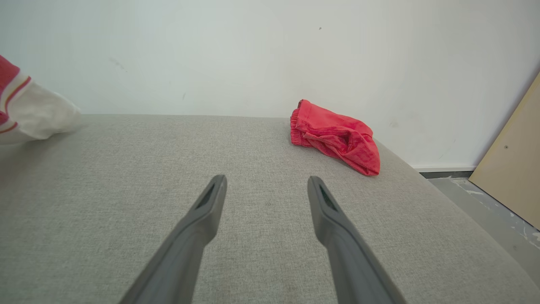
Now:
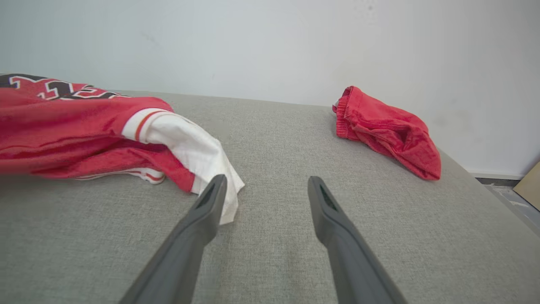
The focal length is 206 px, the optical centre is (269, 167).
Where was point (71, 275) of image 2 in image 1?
[45, 284]
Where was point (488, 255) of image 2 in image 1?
[417, 234]
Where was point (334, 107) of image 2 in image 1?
[291, 118]
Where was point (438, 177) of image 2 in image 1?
[377, 172]
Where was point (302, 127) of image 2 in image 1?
[262, 138]
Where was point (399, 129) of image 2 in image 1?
[342, 134]
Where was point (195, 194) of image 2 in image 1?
[159, 205]
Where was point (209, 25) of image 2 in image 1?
[173, 48]
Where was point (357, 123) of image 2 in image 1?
[306, 131]
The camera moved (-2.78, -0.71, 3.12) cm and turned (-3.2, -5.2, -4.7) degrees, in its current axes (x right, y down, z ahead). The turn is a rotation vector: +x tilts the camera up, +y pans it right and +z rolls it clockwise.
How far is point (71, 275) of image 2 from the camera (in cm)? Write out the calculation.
Same point in image 1: (45, 284)
Lens distortion: too large to triangulate
Depth by eye ≈ 13.5 cm
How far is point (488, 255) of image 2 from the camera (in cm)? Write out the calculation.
Same point in image 1: (417, 234)
Lens distortion: too large to triangulate
Depth by eye ≈ 18.4 cm
